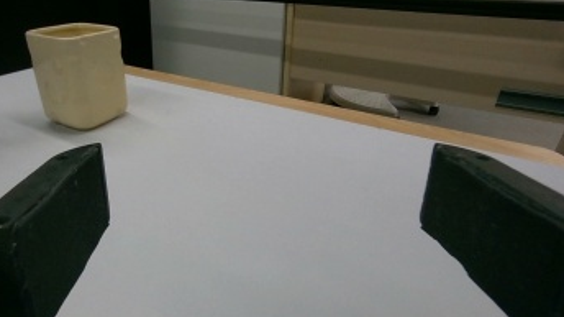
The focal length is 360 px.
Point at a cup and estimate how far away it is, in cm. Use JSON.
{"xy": [77, 76], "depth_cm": 38.5}
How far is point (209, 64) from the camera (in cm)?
176.2
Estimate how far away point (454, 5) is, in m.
0.922
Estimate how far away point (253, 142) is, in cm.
39.6
